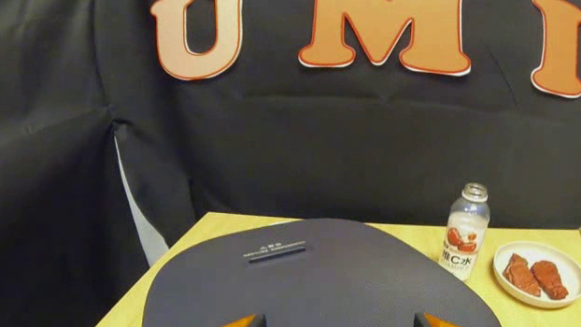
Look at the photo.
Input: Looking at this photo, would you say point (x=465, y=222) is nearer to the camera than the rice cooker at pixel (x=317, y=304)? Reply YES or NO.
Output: NO
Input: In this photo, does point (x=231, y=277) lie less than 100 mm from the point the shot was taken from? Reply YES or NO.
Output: NO
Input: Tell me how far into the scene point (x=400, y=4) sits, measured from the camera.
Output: Roughly 491 mm.
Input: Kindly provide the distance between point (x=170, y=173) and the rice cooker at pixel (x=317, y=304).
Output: Somewhere around 821 mm.
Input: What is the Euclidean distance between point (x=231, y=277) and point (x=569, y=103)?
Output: Estimated: 748 mm.
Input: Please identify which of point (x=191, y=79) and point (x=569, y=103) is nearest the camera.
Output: Point (x=569, y=103) is nearer.
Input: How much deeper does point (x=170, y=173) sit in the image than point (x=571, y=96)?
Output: Roughly 444 mm farther from the camera.
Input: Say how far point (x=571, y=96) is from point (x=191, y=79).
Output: They're about 896 mm apart.
